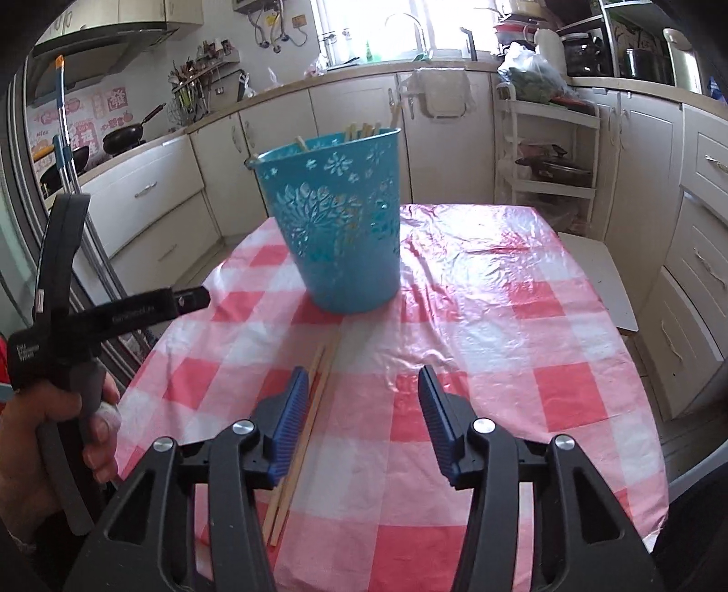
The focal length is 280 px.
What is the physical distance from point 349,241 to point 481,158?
1053mm

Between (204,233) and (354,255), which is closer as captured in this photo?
(354,255)

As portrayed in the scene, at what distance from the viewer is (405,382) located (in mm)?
202

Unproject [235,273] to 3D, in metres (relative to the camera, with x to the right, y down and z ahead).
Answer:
(-0.185, -0.045, 0.371)

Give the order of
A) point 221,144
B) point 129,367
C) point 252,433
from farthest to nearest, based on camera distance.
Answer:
point 221,144
point 129,367
point 252,433

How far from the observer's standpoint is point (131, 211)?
0.828m

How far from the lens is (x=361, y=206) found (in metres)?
0.198

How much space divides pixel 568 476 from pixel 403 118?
118.0 centimetres

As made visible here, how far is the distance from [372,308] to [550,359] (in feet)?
0.560

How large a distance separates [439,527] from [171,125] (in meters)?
2.312

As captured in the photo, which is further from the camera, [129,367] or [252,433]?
[129,367]

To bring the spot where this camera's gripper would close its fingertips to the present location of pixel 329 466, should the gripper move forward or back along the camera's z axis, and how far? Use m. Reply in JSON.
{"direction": "forward", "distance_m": 0.029}

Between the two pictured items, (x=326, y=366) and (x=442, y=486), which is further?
(x=326, y=366)

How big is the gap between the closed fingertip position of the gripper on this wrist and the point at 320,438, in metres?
0.078

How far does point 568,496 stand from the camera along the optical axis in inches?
1.69

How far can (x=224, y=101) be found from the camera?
4.091ft

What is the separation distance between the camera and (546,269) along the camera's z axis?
0.275 metres

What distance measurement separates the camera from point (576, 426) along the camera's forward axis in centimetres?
13.8

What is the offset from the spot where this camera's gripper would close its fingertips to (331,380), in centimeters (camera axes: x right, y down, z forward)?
(-2.7, 2.3, 8.6)

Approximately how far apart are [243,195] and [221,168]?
0.641 feet

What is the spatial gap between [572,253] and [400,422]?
668 millimetres

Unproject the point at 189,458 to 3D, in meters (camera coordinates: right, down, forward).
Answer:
(-0.054, 0.047, 0.065)

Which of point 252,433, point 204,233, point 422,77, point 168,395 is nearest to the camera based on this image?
point 252,433

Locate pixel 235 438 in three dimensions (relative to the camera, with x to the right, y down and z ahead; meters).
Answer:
(-0.038, 0.040, 0.070)

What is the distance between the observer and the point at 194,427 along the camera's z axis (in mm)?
186

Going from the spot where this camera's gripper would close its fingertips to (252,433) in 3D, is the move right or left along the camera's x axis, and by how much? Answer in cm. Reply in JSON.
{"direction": "left", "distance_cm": 3.5}

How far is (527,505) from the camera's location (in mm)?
110
